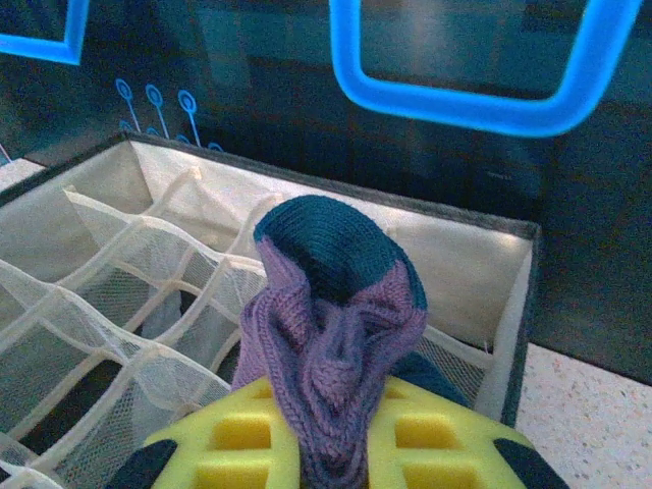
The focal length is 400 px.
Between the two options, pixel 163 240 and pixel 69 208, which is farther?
pixel 69 208

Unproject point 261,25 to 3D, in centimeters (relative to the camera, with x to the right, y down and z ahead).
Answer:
(-3.9, -13.1, 23.2)

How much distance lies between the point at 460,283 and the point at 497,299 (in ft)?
0.07

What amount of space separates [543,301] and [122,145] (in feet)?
1.06

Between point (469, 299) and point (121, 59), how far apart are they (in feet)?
1.03

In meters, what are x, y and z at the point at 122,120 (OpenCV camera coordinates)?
(-0.186, -0.116, 0.359)

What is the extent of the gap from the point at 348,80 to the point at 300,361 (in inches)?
7.51

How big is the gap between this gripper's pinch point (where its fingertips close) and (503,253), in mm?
149

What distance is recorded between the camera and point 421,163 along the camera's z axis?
0.23m

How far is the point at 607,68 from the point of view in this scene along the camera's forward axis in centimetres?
16.4

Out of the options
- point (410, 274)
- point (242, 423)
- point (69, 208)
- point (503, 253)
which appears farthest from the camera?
point (69, 208)

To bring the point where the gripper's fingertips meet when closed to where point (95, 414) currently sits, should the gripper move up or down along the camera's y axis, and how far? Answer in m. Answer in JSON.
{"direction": "down", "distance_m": 0.037}

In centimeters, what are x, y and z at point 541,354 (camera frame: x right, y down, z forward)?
(14.2, 7.0, 26.3)

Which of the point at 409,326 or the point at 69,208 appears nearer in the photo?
the point at 409,326

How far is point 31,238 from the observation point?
268 mm

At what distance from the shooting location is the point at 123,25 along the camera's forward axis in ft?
0.95

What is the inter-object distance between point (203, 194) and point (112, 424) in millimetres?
160

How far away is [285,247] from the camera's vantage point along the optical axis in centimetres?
9.8

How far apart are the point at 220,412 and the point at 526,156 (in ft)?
0.63

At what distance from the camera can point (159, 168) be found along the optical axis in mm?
306

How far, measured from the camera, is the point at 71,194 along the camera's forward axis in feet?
0.91

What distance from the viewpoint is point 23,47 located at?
0.37 meters

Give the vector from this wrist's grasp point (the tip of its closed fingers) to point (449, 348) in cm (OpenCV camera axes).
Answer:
(5.5, 1.1, 8.9)

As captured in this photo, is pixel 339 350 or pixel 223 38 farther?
pixel 223 38

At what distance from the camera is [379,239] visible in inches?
3.79

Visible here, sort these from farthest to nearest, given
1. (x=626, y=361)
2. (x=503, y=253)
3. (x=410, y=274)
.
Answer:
(x=626, y=361), (x=503, y=253), (x=410, y=274)

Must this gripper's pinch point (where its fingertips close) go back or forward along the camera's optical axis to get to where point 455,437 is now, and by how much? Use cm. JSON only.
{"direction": "back", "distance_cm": 2.6}
